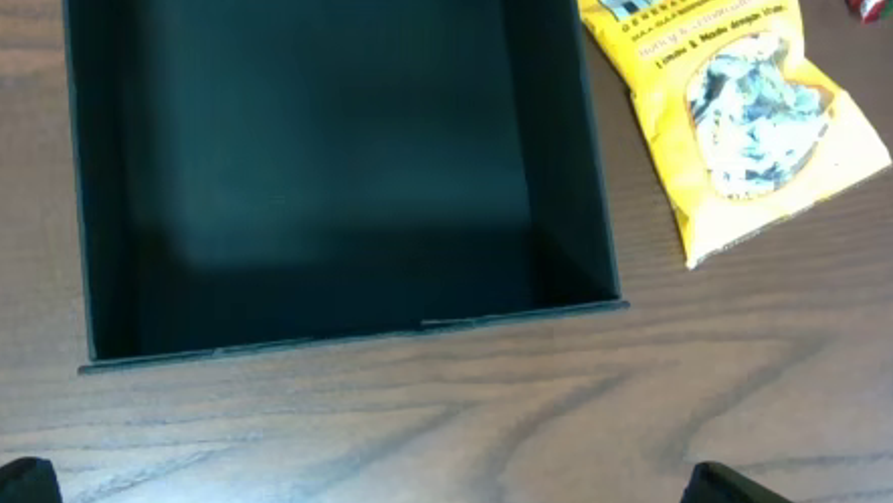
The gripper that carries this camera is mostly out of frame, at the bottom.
Q1. The yellow packet @ (760, 134) — depth, in centimetres?
A1. approx. 30.8 centimeters

Q2. The matte black square cardboard box @ (340, 170) — depth, in centimetres?
A2. approx. 31.6 centimeters

Q3. The gripper must shift which way to line up with the matte black square cardboard box @ (340, 170), left or right?
A3. left

Q4. Exercise: find the lateral displacement from the fingertips to the yellow packet @ (760, 134). Give it in centimetres.
A4. right 18.8 centimeters

